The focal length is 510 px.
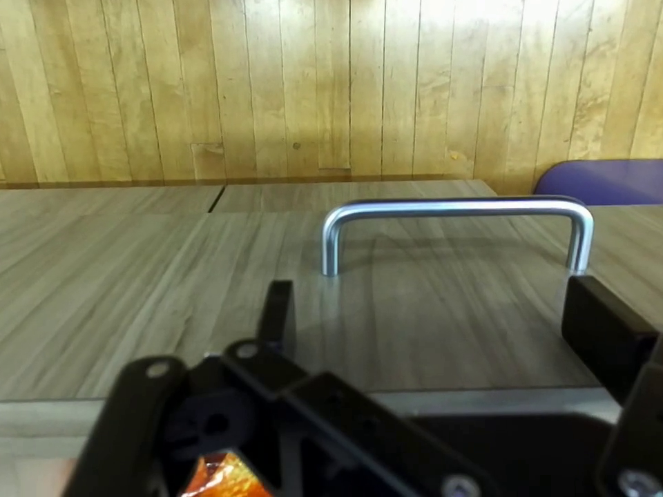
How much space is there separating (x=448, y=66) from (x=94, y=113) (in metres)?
0.603

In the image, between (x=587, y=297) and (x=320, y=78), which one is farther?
(x=320, y=78)

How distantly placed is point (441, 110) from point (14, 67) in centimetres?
71.6

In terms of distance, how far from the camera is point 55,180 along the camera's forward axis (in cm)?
90.8

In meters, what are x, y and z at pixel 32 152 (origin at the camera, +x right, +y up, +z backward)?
(-0.523, 0.169, -0.890)

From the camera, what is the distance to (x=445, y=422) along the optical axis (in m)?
0.095

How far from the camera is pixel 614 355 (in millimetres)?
133

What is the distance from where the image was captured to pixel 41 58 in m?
0.834

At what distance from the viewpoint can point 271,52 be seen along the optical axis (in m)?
0.831

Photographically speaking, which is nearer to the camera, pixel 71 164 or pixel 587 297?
pixel 587 297

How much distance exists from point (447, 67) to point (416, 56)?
5.7 centimetres

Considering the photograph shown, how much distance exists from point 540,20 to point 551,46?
0.046 metres

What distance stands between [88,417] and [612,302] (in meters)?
0.163

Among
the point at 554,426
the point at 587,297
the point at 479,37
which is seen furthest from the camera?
the point at 479,37

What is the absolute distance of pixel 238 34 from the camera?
82.1cm

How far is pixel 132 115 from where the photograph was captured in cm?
86.8

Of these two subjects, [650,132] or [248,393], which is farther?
[650,132]

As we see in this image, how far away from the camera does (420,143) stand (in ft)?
2.914

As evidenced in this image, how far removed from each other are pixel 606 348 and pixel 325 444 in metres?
0.091

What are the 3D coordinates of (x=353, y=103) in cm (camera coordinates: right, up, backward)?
(3.7, 24.8, -86.3)

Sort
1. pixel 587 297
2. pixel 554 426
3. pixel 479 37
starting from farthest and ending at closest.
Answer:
pixel 479 37 → pixel 587 297 → pixel 554 426

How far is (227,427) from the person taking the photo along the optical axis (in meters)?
0.117

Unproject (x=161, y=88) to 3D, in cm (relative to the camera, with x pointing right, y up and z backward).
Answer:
(-28.5, 26.9, -85.2)
